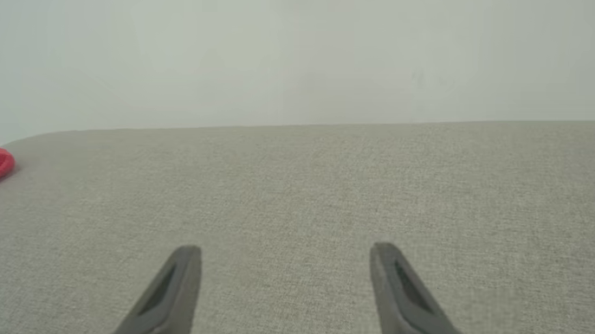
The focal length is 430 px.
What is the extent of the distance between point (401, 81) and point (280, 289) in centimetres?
41.6

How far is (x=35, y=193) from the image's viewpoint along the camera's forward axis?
15.35 inches

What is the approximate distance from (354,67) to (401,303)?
0.53 metres

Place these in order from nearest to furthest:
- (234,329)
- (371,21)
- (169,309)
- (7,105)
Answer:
(169,309)
(234,329)
(371,21)
(7,105)

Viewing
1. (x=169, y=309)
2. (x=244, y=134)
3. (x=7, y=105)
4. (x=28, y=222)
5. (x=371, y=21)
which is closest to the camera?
(x=169, y=309)

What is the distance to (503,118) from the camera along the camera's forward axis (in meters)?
0.54

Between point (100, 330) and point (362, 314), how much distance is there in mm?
142

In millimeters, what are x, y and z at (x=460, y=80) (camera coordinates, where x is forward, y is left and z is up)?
(545, -201, 104)

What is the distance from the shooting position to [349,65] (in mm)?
586

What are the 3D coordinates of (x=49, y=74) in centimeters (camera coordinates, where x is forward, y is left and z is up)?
(77.2, 43.0, 15.9)

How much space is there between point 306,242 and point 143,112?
56.6 cm

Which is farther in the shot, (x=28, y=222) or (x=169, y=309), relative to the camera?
(x=28, y=222)

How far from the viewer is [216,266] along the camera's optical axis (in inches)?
9.65

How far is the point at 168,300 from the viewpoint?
0.285 ft

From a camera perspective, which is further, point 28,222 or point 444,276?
point 28,222

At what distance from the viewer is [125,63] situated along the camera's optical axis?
0.71m

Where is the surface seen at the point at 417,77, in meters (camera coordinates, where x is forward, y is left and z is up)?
(0.561, -0.152, 0.111)

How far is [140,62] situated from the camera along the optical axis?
696mm

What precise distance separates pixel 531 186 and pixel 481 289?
105mm

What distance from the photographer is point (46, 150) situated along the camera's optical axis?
0.52 meters

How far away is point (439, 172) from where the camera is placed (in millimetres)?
304

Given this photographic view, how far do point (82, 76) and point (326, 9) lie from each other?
1.435 feet

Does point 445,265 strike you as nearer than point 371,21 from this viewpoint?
Yes
